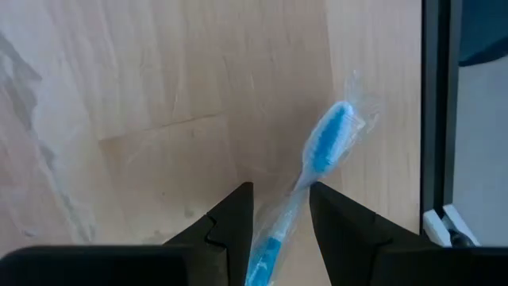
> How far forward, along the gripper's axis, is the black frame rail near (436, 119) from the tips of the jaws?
About 2.8 centimetres along the axis.
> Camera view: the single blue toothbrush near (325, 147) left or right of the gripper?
It's right for the single blue toothbrush near (325, 147).
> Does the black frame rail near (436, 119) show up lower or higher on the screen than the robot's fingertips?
In the 2D image, the black frame rail near (436, 119) appears higher than the robot's fingertips.
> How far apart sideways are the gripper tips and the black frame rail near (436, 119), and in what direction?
Probably 8.0 centimetres to the right.
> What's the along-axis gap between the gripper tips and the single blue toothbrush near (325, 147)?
Something like 0.6 centimetres.
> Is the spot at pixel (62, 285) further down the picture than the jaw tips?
Yes.
